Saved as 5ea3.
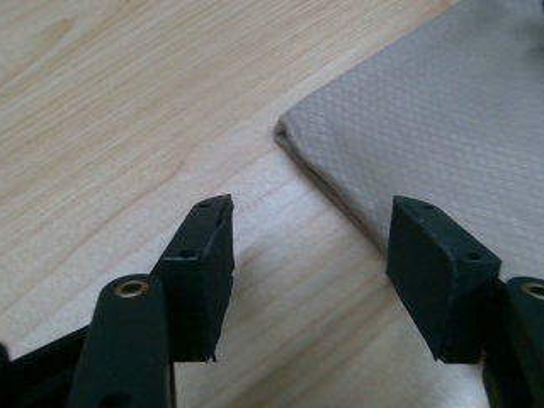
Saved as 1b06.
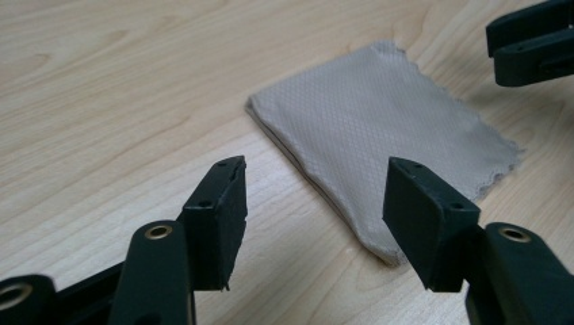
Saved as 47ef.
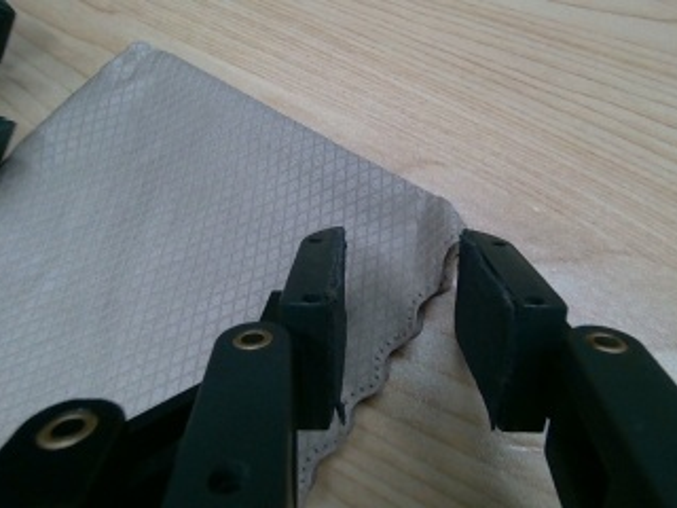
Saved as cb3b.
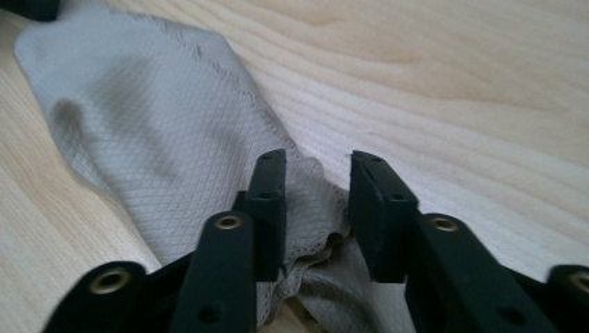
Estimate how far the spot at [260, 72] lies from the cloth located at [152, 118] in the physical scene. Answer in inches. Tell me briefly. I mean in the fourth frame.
Roughly 2.4 inches in a straight line.

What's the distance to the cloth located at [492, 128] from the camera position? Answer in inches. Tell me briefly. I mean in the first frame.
Roughly 5.0 inches.

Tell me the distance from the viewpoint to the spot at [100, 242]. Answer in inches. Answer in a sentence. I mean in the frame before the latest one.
That's 5.1 inches.

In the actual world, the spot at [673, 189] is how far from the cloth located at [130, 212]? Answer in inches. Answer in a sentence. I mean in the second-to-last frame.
I'd say 5.9 inches.

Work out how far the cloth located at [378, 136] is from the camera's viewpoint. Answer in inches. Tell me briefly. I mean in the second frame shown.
Approximately 7.0 inches.

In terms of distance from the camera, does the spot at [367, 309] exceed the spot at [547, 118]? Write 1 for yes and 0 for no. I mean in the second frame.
0

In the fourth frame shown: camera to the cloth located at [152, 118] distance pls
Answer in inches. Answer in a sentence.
That's 5.3 inches.

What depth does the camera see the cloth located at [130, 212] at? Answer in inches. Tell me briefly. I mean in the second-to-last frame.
Looks like 5.2 inches.

